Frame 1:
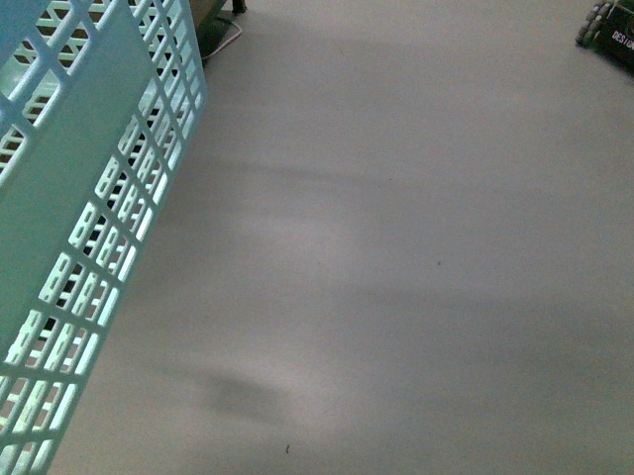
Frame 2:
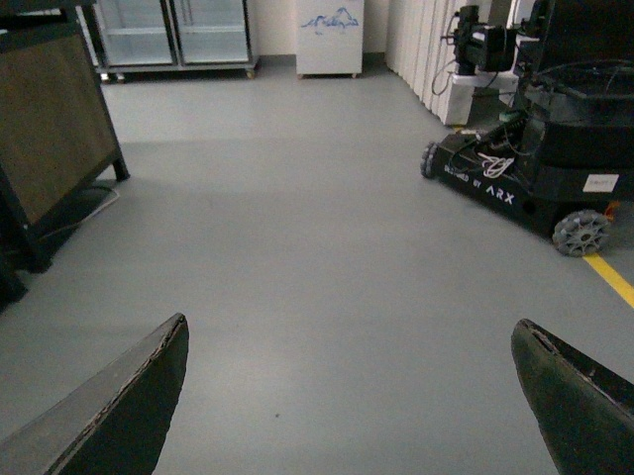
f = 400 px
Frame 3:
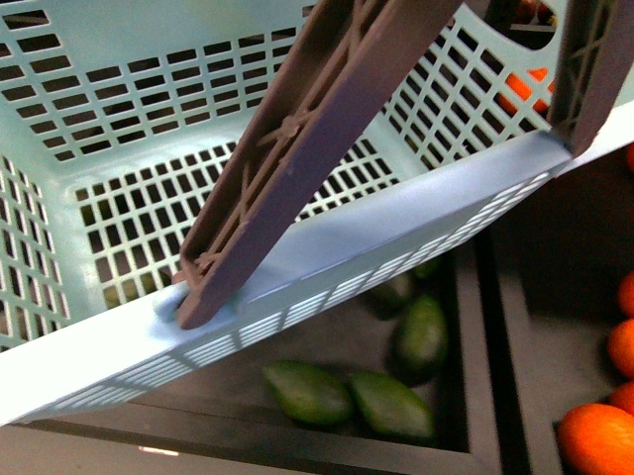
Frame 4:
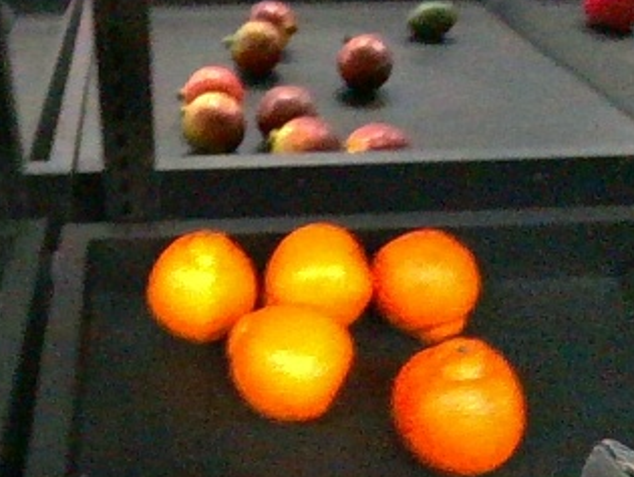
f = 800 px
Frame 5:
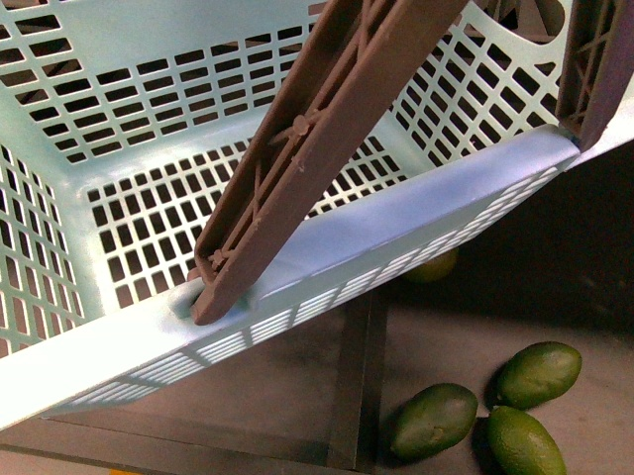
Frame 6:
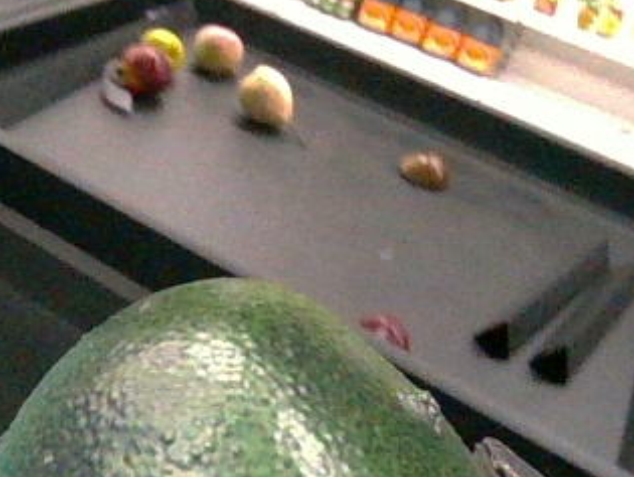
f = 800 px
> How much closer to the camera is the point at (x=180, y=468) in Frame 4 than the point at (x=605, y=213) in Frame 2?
55.4 centimetres
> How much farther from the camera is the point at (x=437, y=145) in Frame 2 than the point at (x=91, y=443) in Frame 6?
143.1 centimetres
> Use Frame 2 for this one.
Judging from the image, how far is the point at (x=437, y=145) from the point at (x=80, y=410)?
156.5 centimetres
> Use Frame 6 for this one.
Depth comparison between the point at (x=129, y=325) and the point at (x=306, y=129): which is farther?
The point at (x=306, y=129)
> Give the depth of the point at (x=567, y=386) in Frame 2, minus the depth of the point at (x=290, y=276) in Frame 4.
-58.7 centimetres
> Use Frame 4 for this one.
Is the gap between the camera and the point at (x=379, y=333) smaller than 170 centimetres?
Yes
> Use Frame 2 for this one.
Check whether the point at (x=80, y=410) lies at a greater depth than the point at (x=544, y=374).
No
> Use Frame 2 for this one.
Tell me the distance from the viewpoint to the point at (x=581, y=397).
7.7 centimetres
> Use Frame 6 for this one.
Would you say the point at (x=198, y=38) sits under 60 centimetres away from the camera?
No
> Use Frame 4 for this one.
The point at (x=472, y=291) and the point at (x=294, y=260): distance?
15.0 centimetres
